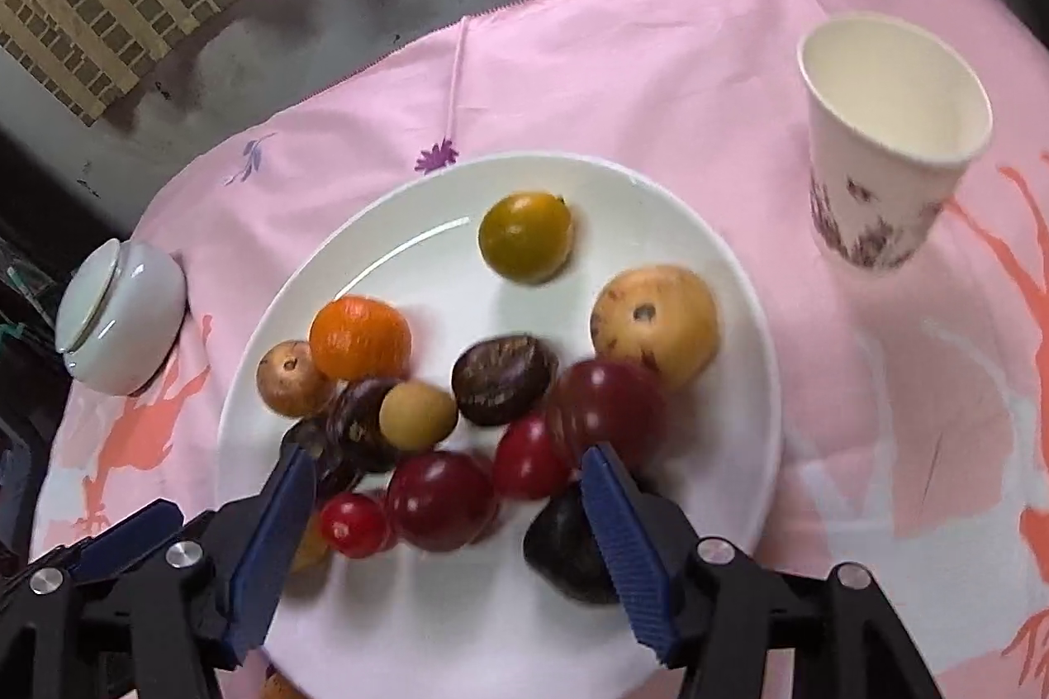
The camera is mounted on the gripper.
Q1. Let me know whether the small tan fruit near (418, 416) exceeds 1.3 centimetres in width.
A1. Yep

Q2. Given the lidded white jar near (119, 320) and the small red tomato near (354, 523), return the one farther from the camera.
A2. lidded white jar

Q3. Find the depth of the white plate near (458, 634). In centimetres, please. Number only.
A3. 17.0

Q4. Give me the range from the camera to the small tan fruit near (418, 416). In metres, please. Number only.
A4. 0.188

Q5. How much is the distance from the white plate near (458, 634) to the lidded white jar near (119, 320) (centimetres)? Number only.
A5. 32.9

